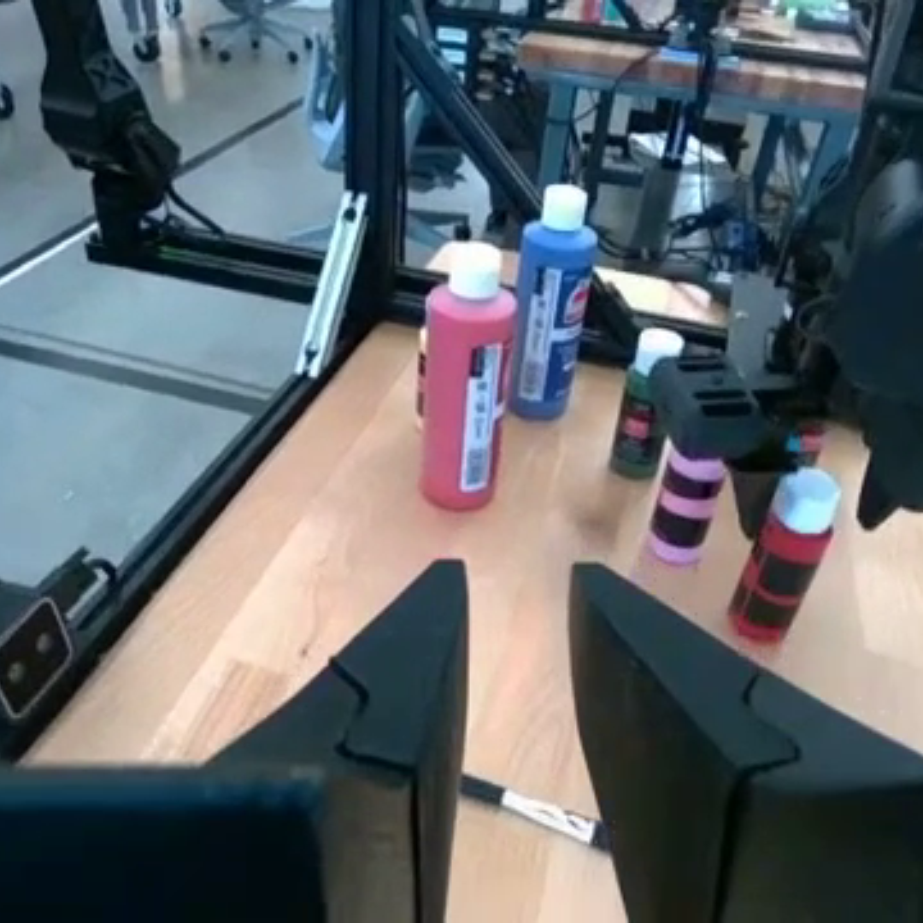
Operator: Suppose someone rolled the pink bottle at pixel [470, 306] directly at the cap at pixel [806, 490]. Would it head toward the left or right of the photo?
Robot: Right.
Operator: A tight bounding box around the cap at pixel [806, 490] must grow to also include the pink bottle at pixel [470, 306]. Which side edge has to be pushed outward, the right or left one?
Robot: Left.
